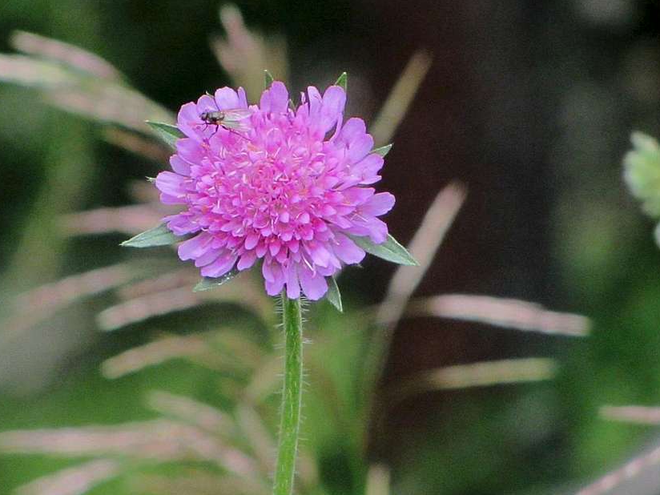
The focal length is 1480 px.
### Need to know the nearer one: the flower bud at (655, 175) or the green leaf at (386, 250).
The green leaf, by the look of it.

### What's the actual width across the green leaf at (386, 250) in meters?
Probably around 0.004 m.

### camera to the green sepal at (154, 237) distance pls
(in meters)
Around 0.219 m.

